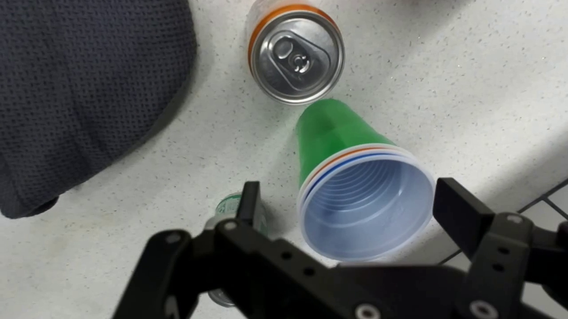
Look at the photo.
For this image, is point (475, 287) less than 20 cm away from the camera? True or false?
True.
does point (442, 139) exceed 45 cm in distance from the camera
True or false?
False.
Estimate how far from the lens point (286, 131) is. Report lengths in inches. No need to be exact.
13
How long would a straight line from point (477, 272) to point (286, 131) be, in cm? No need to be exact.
25
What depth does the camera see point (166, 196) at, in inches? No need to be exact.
14
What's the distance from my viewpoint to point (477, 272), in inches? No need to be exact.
3
